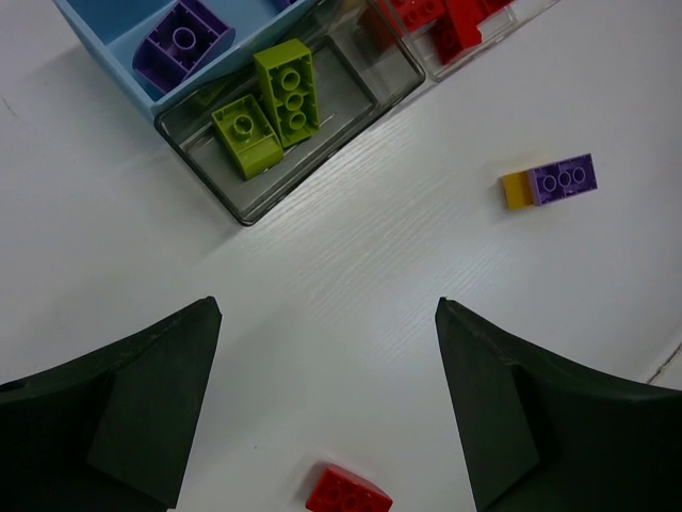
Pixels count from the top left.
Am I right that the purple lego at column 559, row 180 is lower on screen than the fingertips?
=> no
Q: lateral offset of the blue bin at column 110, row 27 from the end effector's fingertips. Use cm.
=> left 14.2
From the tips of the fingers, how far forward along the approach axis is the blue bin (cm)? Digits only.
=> 20.2
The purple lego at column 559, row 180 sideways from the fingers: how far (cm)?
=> right 18.7
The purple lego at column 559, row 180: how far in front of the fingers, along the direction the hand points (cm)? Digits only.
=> 18.8
